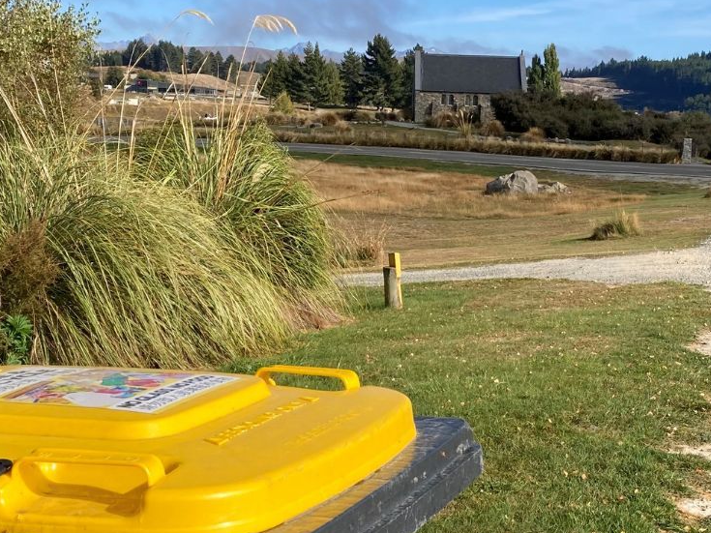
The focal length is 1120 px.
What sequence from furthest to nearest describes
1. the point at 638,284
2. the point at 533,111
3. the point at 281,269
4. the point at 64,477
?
the point at 533,111 > the point at 638,284 > the point at 281,269 > the point at 64,477

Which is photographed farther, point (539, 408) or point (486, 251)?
point (486, 251)

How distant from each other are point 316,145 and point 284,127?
832cm

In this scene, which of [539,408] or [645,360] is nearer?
[539,408]

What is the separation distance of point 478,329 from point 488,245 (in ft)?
45.6

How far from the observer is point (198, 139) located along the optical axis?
11.5 meters

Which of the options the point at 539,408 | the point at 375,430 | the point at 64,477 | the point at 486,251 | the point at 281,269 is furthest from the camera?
the point at 486,251

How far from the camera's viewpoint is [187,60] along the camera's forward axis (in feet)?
37.3

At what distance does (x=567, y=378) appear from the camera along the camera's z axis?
776 cm

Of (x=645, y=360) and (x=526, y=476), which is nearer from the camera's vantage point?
(x=526, y=476)

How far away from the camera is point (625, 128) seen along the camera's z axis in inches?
2521

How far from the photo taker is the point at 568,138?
211 feet

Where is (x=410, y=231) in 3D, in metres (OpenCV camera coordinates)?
(1.39, -0.88, 28.28)

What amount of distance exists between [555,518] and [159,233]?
4.35m

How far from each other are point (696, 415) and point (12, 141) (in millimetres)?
5430

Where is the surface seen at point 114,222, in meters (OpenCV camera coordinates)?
(-1.75, -0.32, 8.16)

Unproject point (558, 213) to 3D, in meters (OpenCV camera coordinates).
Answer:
(5.87, -1.54, 32.45)

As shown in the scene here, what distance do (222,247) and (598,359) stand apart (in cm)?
317

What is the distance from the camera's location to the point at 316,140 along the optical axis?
55445 mm

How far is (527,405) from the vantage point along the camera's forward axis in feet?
22.7

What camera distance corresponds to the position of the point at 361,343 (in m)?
9.35

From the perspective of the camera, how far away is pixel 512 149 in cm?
5533

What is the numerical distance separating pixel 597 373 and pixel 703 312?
3596 mm
